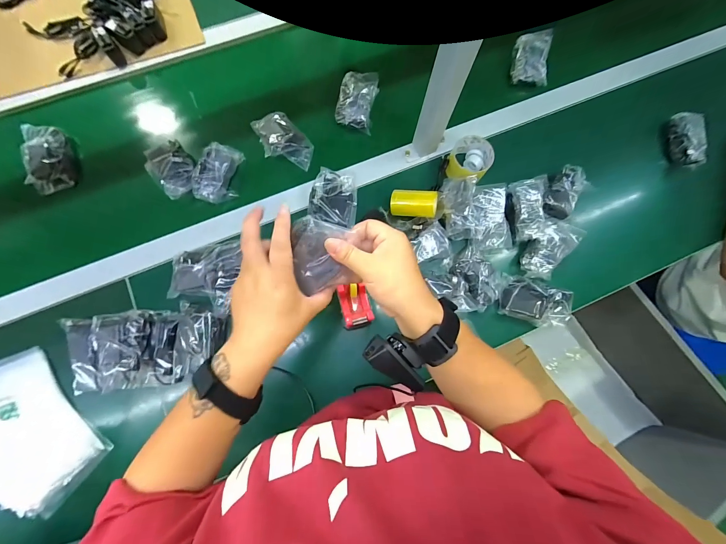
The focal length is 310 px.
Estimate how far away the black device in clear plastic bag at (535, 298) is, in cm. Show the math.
Opposite edges: (502, 290), (571, 314)
Real span ≈ 13.8 cm
Apparent span = √((571 − 502)² + (314 − 290)²) = 73 px
Distance = focal length × real span / apparent span = 310 × 13.8 / 73 = 58.6 cm
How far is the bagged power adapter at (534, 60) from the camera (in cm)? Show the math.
Opposite edges: (543, 29), (535, 86)
Real span ≈ 13.4 cm
Apparent span = √((543 − 535)² + (86 − 29)²) = 58 px
Distance = focal length × real span / apparent span = 310 × 13.4 / 58 = 71.6 cm
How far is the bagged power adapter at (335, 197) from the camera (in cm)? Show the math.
Opposite edges: (310, 191), (357, 206)
Real span ≈ 9.8 cm
Apparent span = √((357 − 310)² + (206 − 191)²) = 49 px
Distance = focal length × real span / apparent span = 310 × 9.8 / 49 = 62.0 cm
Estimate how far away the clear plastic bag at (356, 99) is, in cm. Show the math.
Opposite edges: (377, 72), (364, 133)
Real span ≈ 13.6 cm
Apparent span = √((377 − 364)² + (133 − 72)²) = 62 px
Distance = focal length × real span / apparent span = 310 × 13.6 / 62 = 68.0 cm
